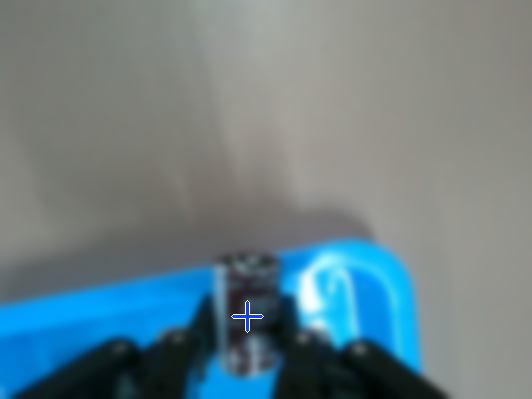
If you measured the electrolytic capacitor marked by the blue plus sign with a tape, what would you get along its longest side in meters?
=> approximately 0.051 meters
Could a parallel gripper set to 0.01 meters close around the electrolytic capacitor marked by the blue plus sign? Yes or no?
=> no
